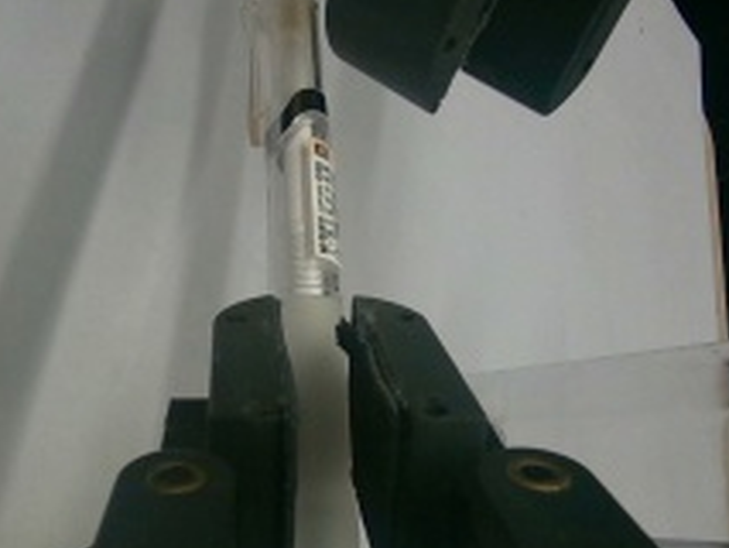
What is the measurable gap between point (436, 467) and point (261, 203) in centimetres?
12.2

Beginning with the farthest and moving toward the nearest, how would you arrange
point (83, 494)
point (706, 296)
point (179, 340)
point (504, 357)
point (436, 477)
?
point (706, 296) > point (504, 357) > point (179, 340) > point (83, 494) > point (436, 477)

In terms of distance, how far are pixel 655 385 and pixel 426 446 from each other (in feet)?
0.38

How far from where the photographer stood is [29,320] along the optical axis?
5.11 inches

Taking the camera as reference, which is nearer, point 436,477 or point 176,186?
point 436,477

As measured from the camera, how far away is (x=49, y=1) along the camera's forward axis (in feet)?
0.49

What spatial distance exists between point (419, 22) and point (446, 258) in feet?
0.45

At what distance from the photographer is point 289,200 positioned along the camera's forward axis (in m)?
0.10

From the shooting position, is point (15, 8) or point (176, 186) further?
point (176, 186)

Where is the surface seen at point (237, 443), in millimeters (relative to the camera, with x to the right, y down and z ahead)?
(-13, 17, 73)

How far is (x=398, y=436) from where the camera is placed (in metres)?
0.07

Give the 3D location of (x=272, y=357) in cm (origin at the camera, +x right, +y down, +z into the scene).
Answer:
(-1.1, 1.0, 8.3)

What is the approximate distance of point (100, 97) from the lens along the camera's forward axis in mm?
154

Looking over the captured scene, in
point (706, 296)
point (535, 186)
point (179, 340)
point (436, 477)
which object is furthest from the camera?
point (706, 296)

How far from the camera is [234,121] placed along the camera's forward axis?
0.18 metres

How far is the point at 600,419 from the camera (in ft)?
0.59

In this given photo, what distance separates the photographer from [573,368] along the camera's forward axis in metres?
0.19

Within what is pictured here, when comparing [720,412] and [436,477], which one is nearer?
[436,477]

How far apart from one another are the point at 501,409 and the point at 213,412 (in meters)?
0.14

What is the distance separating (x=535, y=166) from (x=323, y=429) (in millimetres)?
247

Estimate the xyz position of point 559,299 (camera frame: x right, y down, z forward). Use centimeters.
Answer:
(7.5, 1.1, 30.9)

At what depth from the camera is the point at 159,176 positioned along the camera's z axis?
16.1 centimetres
